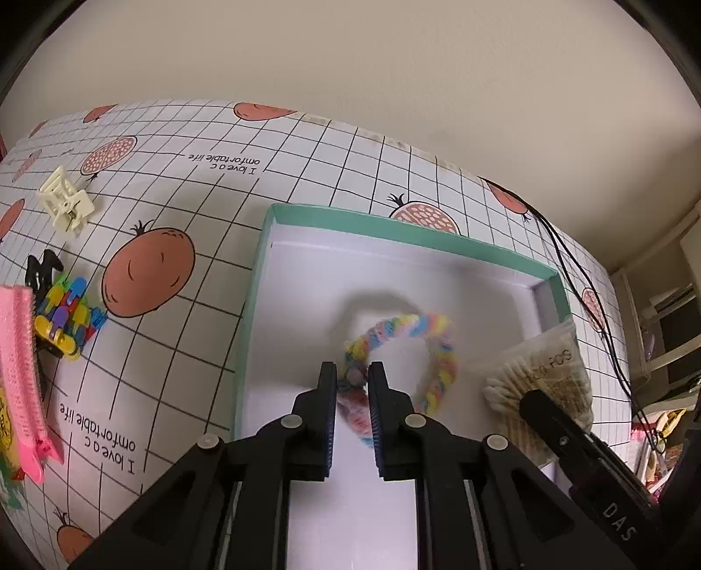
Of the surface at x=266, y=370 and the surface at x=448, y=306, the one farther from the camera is the surface at x=448, y=306.
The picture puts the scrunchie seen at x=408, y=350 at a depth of 144 millimeters.
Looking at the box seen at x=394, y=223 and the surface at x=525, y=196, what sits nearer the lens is the box seen at x=394, y=223.
